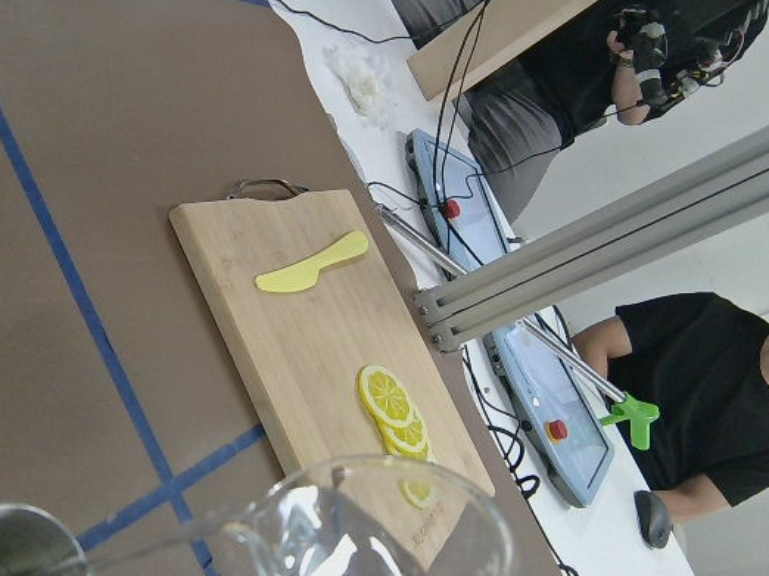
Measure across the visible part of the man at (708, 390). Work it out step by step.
True size ~ 47.1 cm
Opposite edges: (660, 298), (761, 490)
Apparent size = sqrt((761 - 660)**2 + (490 - 298)**2) = 217 px
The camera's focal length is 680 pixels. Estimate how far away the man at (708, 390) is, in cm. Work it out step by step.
Depth = focal length * true size / apparent size = 680 * 47.1 / 217 = 147.6 cm
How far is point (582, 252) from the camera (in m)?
0.61
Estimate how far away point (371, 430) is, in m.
0.55
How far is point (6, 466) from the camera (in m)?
0.34
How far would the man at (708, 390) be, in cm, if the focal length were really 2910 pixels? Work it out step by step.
Depth = focal length * true size / apparent size = 2910 * 47.1 / 217 = 631.6 cm
